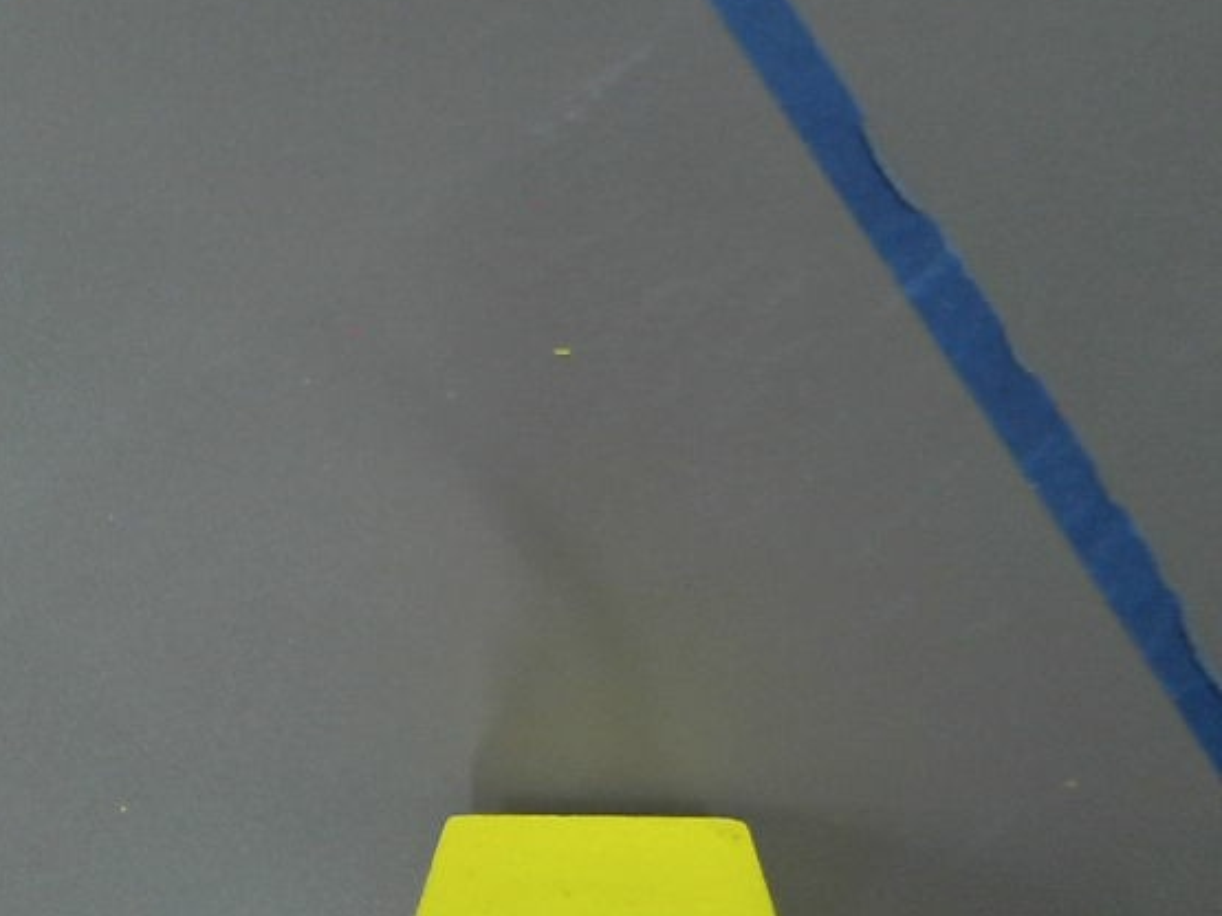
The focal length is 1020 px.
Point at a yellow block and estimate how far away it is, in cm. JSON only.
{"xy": [540, 901], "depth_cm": 14.7}
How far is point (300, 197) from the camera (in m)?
0.177
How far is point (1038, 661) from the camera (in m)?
0.174
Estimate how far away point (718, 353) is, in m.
0.173
